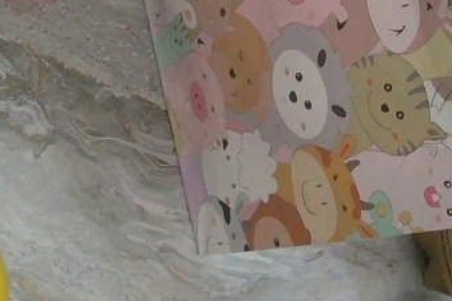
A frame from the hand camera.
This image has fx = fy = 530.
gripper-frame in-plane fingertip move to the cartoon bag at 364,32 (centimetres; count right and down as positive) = +5.0, +2.2
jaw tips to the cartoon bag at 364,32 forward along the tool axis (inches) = 7.2
